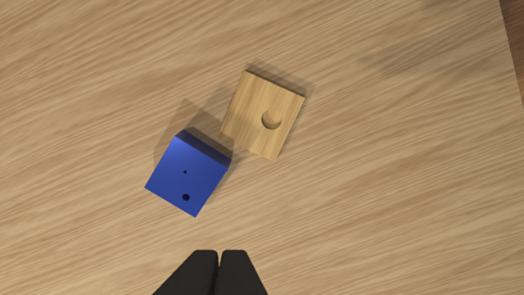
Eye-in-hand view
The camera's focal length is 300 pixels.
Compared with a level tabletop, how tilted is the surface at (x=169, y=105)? around 0°
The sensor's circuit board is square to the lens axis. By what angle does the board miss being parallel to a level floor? around 16°
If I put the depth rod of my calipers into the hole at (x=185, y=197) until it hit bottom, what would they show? around 1.3 cm
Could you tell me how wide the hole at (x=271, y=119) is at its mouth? around 2.6 cm
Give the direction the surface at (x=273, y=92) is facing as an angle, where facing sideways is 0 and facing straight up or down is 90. around 90°
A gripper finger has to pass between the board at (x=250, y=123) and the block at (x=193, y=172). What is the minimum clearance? around 1.8 cm
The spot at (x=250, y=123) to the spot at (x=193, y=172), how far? around 9.2 cm
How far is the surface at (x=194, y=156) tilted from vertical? around 90°
